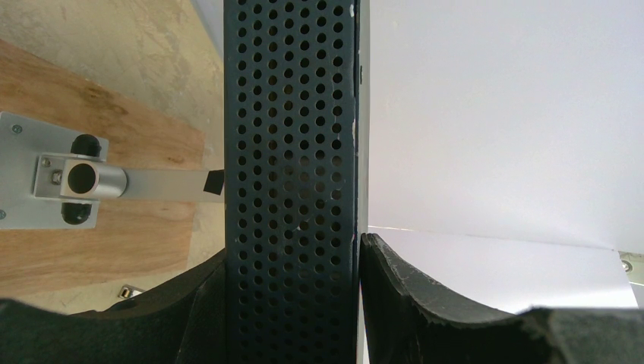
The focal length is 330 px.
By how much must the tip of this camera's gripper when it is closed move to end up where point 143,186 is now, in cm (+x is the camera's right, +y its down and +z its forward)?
(-17.2, -2.3, 17.0)

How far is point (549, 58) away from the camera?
50.8cm

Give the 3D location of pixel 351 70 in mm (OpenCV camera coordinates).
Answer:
(7, -33, 94)

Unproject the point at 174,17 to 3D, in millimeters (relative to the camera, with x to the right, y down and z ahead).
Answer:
(-219, -239, 462)

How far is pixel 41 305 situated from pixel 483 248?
1060mm

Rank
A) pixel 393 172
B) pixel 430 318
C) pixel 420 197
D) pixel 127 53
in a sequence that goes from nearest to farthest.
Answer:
pixel 430 318 < pixel 127 53 < pixel 393 172 < pixel 420 197

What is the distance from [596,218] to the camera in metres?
0.85

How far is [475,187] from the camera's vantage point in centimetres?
82.9

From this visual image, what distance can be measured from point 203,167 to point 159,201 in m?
0.12

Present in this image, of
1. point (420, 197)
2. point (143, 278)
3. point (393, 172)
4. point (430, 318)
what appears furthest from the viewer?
point (420, 197)

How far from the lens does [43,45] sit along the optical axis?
30.6cm

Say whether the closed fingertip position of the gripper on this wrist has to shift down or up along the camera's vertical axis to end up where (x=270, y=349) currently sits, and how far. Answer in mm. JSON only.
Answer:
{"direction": "down", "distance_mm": 29}

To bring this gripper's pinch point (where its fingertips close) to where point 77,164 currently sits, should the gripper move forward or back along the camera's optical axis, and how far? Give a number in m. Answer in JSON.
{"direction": "forward", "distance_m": 0.143}

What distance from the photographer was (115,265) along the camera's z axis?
0.39 meters

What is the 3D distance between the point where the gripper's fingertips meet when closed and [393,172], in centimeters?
71.2

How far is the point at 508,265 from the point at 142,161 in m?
1.02

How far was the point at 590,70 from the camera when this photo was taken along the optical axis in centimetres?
51.2

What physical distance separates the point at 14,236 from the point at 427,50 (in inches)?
22.65

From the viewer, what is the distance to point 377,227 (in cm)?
111.1

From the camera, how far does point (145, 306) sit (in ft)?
0.23

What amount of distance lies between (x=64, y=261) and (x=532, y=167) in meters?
0.83

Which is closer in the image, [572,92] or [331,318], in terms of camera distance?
[331,318]

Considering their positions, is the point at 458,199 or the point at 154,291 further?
the point at 458,199

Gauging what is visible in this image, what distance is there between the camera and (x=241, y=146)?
10.3 cm

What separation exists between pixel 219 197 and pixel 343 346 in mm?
241

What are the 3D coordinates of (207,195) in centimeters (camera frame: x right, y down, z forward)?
(-11.5, 1.0, 31.4)

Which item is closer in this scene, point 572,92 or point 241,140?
point 241,140
